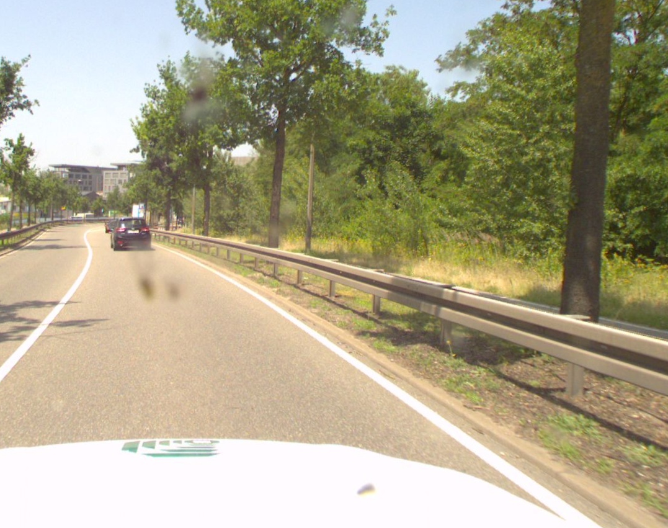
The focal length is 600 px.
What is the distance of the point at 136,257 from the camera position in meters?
21.9

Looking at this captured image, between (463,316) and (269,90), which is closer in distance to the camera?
(463,316)

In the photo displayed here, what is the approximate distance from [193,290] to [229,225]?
35.7m

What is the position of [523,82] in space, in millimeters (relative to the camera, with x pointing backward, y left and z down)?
(-18918, -5068, -5130)

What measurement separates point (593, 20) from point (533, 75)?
13.9m

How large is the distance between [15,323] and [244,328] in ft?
11.0

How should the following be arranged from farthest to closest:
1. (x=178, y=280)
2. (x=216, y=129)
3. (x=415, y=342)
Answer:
(x=216, y=129)
(x=178, y=280)
(x=415, y=342)

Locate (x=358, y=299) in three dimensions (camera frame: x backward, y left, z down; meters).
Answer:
(-10.59, -0.29, 0.56)

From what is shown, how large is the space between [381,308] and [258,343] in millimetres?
2800

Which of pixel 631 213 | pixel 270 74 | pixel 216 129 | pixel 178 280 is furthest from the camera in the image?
pixel 216 129

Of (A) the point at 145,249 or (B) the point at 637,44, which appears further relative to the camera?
(A) the point at 145,249

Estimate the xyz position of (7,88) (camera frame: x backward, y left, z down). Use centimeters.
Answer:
(-2459, 1498, -797)

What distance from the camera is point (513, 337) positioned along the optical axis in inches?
215

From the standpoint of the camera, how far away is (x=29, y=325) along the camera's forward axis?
7756mm

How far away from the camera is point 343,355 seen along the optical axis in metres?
6.87

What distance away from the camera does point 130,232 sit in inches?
1016

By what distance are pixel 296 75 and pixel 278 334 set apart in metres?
11.1

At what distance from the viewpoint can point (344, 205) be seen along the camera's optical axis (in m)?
37.8

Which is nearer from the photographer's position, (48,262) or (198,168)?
(48,262)

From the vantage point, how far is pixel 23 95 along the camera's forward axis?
86.9ft

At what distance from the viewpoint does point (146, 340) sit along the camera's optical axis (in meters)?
7.15

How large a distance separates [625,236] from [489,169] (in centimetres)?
430

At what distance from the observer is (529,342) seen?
17.3 ft
